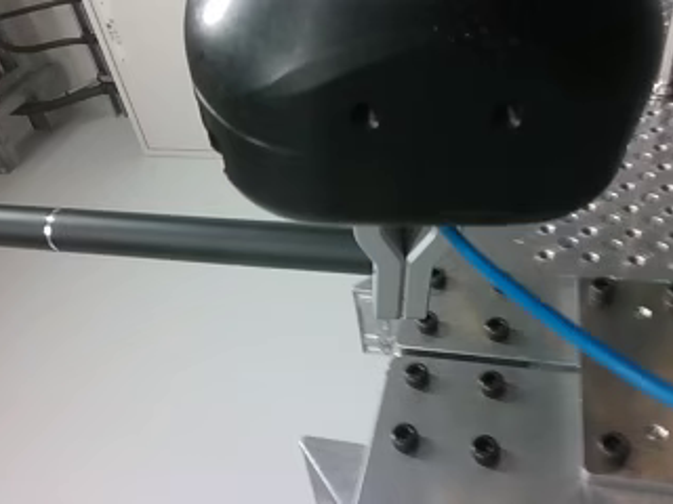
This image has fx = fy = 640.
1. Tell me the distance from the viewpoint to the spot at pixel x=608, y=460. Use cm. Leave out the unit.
21.6
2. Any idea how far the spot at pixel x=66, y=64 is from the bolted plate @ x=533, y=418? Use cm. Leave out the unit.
200.9
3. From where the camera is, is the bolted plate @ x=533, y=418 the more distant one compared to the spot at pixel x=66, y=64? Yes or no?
no
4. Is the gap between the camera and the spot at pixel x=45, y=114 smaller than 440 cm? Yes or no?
yes
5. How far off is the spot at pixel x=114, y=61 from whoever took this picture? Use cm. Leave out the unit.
165.9
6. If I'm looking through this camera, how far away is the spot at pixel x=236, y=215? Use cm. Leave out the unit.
156.0
